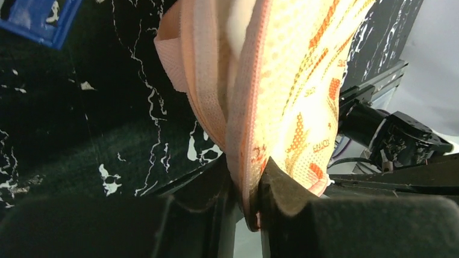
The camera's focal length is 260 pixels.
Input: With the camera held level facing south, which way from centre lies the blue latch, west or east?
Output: East.
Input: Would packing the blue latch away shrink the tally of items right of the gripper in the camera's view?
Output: No.
